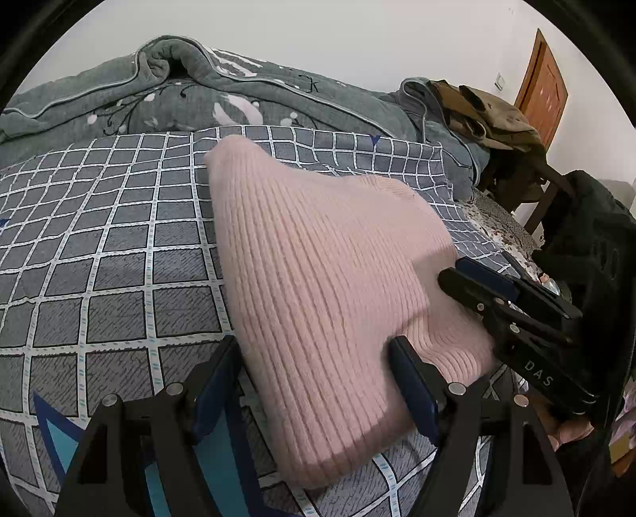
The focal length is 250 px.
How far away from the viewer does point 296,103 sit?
0.37 meters

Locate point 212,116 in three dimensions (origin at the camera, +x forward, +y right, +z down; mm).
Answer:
(314, -167, -263)

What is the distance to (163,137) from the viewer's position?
0.28 meters

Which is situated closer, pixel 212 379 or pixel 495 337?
pixel 212 379

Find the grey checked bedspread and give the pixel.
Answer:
(99, 247)

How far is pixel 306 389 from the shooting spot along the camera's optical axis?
8.3 centimetres

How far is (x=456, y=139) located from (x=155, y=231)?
692 mm

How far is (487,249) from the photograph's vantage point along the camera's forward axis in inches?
13.71

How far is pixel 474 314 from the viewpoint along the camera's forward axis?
0.14 meters

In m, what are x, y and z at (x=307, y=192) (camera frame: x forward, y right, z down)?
(0.144, -0.004, -0.052)

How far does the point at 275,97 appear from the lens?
13.97 inches

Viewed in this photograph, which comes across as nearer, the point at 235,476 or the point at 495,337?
the point at 235,476

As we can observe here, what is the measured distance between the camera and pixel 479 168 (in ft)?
1.82

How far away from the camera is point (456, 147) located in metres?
0.50

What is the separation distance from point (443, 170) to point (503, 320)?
526mm

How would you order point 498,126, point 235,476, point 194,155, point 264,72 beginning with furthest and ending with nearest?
point 498,126 > point 264,72 > point 194,155 > point 235,476

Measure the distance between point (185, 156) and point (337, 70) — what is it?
2.259 feet

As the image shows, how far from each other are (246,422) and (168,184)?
0.784 ft
